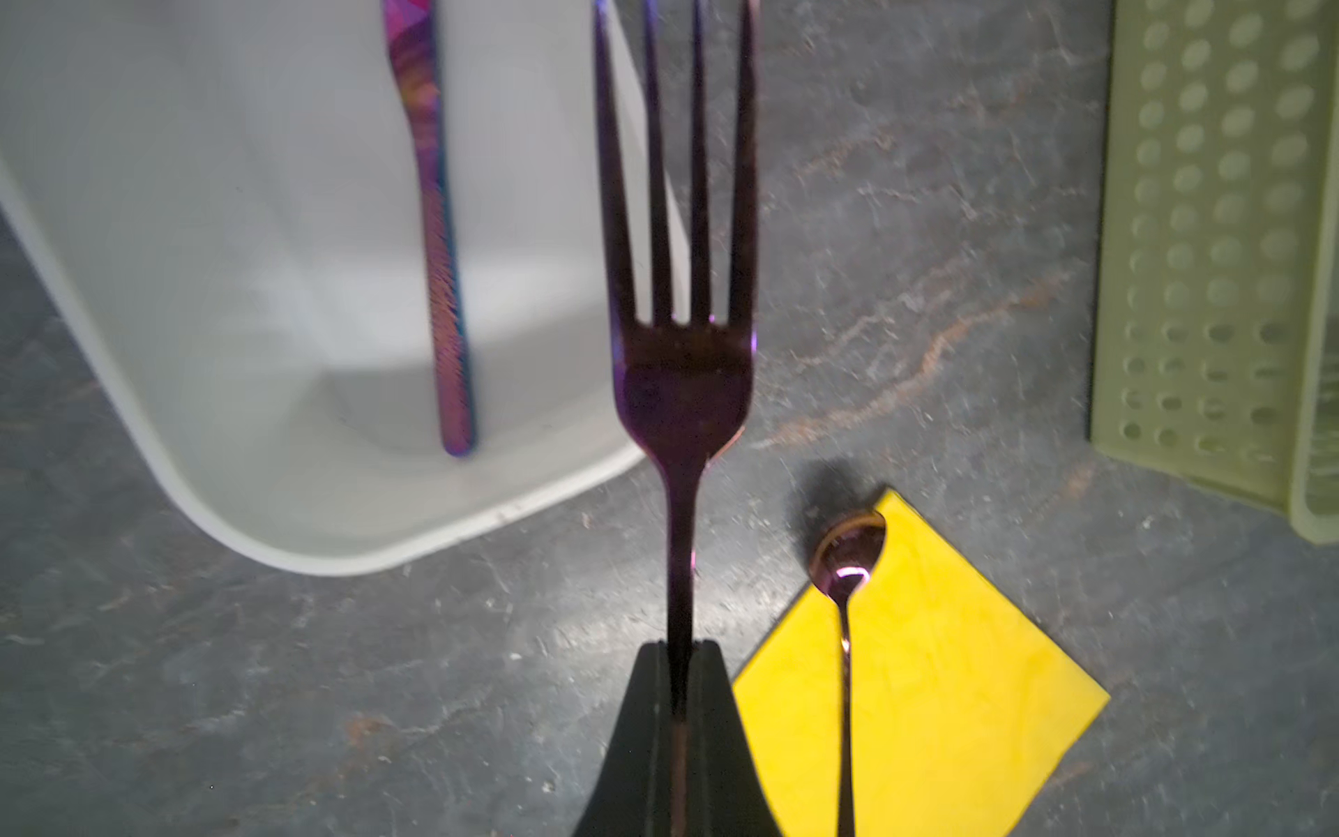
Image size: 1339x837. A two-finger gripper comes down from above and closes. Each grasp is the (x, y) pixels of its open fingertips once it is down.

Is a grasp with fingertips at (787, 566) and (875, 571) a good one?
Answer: Yes

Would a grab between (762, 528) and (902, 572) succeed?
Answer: Yes

